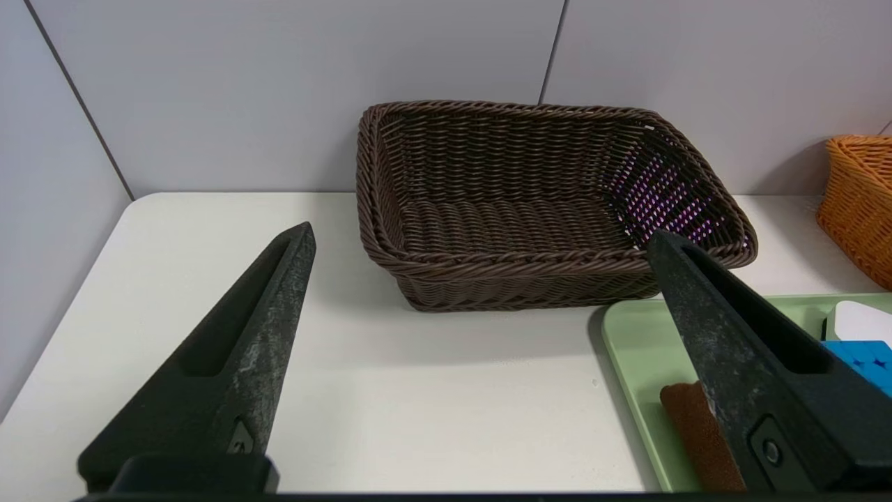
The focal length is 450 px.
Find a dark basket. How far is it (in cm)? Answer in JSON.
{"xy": [543, 202], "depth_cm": 47.9}
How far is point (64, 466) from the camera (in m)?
0.277
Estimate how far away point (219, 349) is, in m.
0.079
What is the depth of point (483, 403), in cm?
33.0
